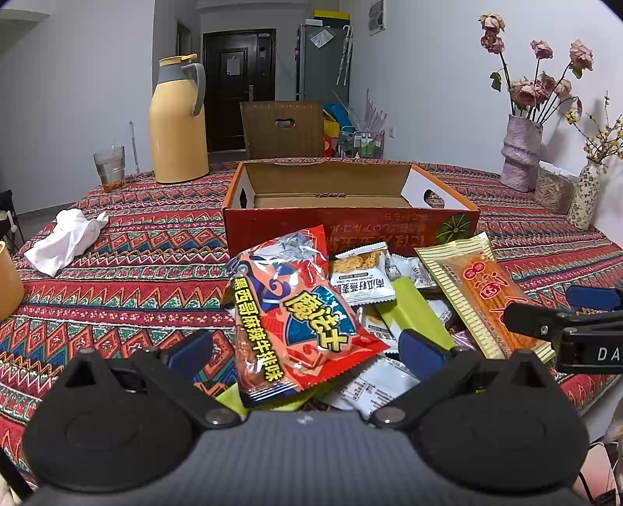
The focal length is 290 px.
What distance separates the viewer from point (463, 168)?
0.84 m

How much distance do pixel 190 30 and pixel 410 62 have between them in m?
3.30

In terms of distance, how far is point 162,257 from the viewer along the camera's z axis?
0.35 metres

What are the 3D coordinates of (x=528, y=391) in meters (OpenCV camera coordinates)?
(0.059, 0.035, 0.055)

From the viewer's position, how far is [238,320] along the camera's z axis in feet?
0.65

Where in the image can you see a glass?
(109, 166)

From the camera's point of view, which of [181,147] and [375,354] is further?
[181,147]

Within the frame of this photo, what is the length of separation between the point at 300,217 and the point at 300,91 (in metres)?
3.02

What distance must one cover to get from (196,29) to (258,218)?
4.73m

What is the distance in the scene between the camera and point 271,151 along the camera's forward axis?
4.088 ft

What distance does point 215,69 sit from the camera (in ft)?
12.61

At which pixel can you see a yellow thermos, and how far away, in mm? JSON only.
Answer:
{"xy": [179, 124], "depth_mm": 564}

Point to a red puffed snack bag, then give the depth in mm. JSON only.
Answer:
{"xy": [295, 315], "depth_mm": 203}

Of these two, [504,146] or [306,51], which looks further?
[306,51]

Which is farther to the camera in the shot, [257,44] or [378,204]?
[257,44]

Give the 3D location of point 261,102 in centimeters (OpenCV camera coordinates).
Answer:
(-20.4, -71.4, 117.2)

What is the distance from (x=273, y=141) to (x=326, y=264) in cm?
113.7

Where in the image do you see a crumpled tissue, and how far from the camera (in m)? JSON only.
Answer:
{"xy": [64, 241], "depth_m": 0.321}

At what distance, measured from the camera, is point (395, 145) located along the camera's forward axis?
1.92 metres

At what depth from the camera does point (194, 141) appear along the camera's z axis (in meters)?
0.61

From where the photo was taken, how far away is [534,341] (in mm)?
183

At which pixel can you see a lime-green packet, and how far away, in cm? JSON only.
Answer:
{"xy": [412, 311], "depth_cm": 22.2}
